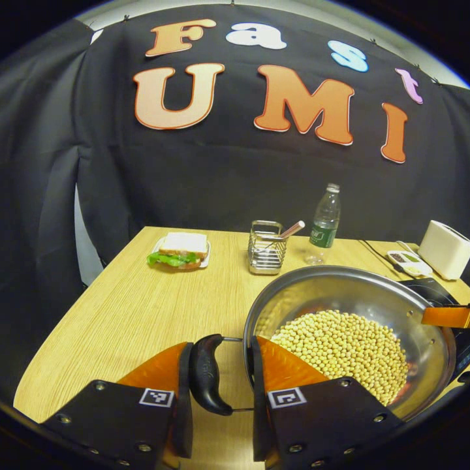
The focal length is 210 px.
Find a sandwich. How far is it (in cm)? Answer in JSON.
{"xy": [182, 250], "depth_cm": 43.8}
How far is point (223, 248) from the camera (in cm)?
56.6
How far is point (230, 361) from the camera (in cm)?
21.3
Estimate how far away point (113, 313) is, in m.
0.301
